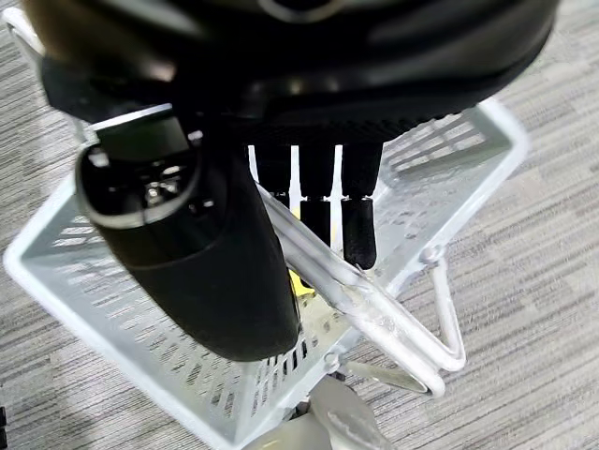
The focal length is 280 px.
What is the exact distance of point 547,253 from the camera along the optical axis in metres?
0.567

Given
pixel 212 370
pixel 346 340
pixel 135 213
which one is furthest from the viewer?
pixel 212 370

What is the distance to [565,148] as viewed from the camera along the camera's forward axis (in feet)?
2.061

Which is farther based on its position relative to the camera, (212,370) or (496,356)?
(496,356)

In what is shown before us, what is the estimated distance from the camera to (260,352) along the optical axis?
92 mm

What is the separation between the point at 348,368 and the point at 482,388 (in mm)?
449

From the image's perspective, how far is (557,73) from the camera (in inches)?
27.19

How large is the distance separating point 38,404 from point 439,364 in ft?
2.684

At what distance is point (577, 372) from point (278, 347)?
27.30 inches

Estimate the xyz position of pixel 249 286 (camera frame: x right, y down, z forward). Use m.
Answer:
(-0.013, 0.013, 0.073)

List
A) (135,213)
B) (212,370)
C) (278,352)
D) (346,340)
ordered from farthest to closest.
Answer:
(212,370) > (346,340) > (278,352) > (135,213)

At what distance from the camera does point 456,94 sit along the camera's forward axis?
0.056m

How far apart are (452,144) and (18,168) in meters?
1.088

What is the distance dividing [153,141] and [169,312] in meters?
0.044

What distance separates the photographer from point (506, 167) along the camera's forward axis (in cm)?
22.2

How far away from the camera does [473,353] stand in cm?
53.1

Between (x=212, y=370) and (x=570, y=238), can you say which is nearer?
(x=212, y=370)

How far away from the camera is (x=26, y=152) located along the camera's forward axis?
31.92 inches

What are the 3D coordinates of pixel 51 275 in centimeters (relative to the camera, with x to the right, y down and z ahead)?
(-20.9, 3.4, 23.8)

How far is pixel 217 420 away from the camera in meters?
0.251

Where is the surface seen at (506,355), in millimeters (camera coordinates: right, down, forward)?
(391, 227, 524)

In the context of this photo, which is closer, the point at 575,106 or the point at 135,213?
the point at 135,213

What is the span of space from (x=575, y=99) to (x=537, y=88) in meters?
0.087
